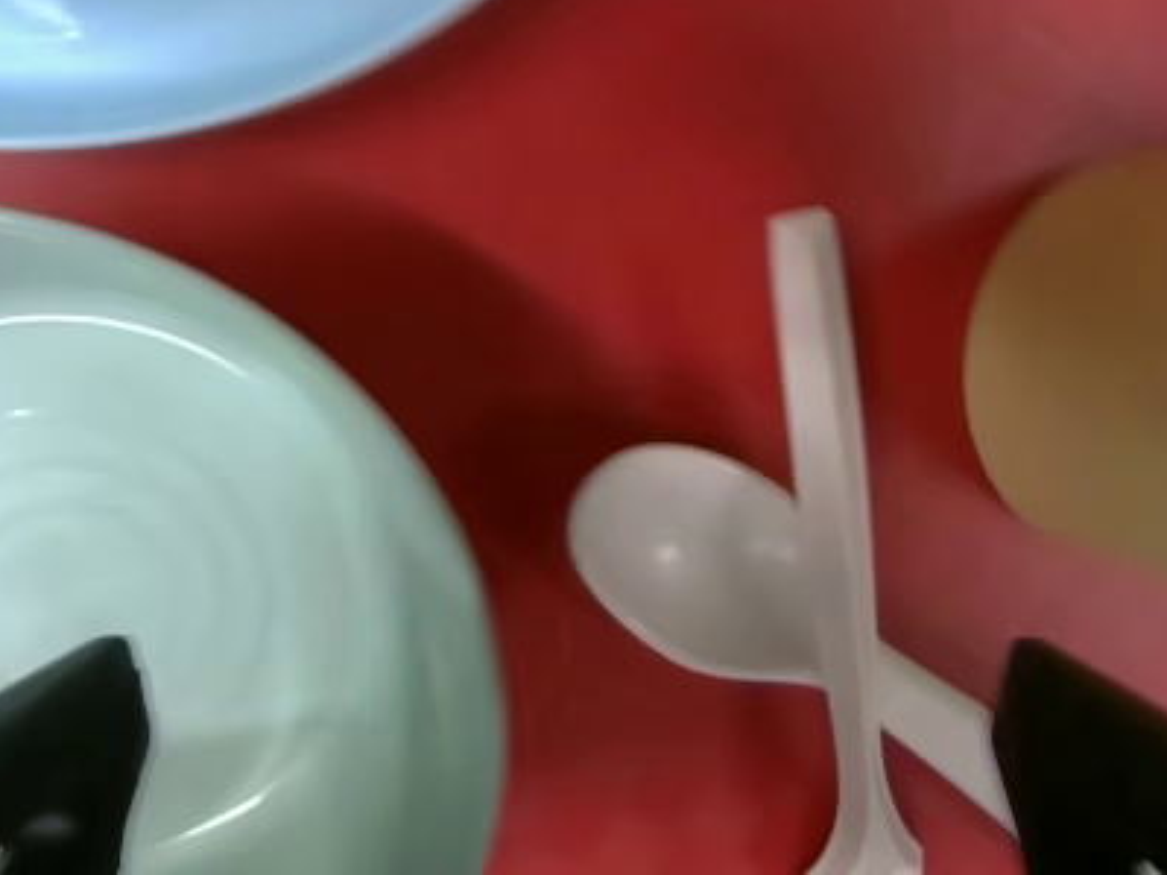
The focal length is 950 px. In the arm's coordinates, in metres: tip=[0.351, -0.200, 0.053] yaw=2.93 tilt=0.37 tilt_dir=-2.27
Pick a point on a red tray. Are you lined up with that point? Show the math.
Red tray: at (864, 16)
Spot straight below the gripper: (505, 516)
Error right in the picture ≈ 0.058 m
Error up in the picture ≈ 0.080 m
Picture right, in the arm's axes = (cos(yaw), sin(yaw)) = (cos(2.93), sin(2.93)) = (-0.978, 0.210)
Picture up, in the arm's axes = (-sin(yaw), cos(yaw)) = (-0.210, -0.978)
Move = error right * picture right + error up * picture up = 0.058 * (-0.978, 0.210) + 0.080 * (-0.210, -0.978) = (-0.074, -0.066) m
Target = tip + move = (0.351, -0.200) + (-0.074, -0.066) = (0.277, -0.266) m
Distance to move = sqrt((-0.074)^2 + (-0.066)^2) = 0.099 m
Lined up (within 0.02 m)? 0.099 >= 0.02, so no
